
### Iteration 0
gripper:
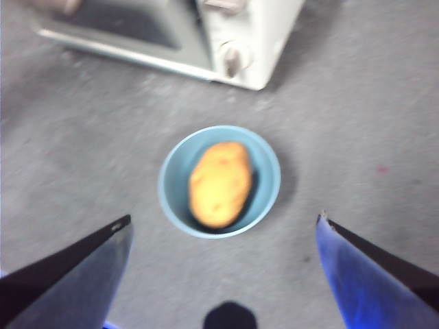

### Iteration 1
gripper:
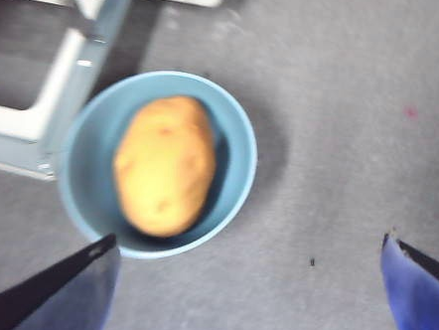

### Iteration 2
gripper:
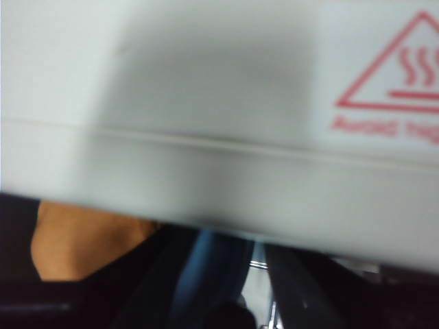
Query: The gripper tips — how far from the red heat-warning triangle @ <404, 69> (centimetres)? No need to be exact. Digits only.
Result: 9
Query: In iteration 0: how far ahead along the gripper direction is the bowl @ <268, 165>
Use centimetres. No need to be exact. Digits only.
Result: 19
